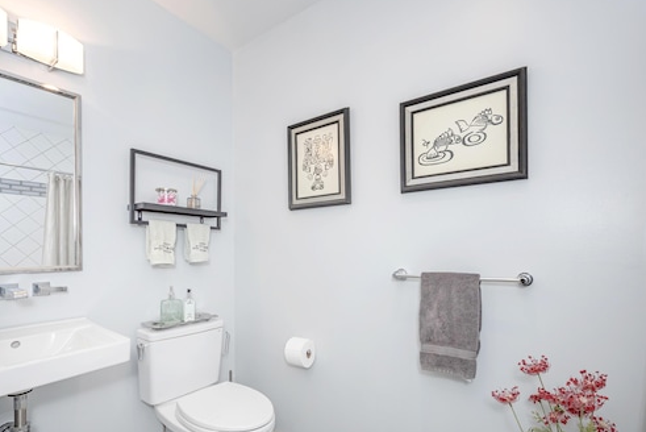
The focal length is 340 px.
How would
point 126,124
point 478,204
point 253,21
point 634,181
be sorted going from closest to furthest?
point 634,181 → point 478,204 → point 126,124 → point 253,21

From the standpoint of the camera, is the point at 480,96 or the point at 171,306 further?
the point at 171,306

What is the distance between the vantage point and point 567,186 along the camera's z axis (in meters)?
1.26

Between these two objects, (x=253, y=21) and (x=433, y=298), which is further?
(x=253, y=21)

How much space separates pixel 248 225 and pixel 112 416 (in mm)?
1248

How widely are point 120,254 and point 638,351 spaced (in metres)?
2.17

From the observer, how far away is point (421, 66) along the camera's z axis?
1.61m

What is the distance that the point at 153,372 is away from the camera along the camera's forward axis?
1.57m

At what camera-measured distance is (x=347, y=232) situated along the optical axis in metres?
1.78

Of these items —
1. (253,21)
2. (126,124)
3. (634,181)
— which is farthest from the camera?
(253,21)

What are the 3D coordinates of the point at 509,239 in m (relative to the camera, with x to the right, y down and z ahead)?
(0.73, 0.10, 1.35)

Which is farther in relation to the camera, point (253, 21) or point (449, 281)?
point (253, 21)

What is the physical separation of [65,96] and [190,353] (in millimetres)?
1361

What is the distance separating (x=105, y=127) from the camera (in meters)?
1.71

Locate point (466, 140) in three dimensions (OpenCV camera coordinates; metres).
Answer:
(0.59, -0.31, 1.46)

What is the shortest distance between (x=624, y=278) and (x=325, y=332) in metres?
1.27

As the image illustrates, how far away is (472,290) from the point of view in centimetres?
136

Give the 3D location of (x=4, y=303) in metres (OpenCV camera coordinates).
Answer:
(-1.30, 0.36, 1.32)

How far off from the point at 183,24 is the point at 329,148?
1.20m

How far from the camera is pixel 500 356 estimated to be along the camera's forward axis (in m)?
1.33

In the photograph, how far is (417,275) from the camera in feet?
5.04

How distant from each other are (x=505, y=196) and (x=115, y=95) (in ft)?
6.25

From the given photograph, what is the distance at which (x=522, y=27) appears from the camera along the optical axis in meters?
1.39
